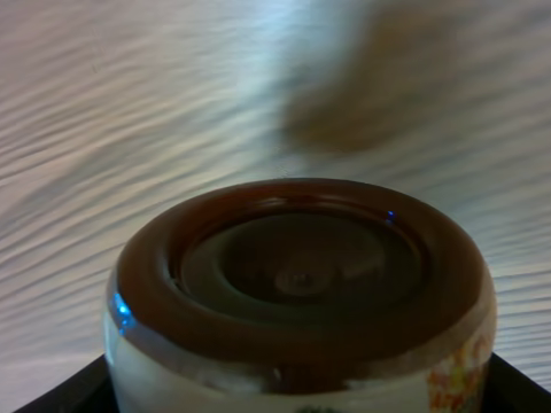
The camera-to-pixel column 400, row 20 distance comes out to 13 centimetres.
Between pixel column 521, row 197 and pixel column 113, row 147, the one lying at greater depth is pixel column 113, row 147.
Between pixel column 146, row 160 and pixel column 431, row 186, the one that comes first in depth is pixel column 431, row 186.
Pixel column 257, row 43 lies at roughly 15 centimetres from the camera.
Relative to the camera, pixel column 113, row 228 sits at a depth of 21 centimetres.
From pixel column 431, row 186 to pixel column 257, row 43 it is 9 centimetres.
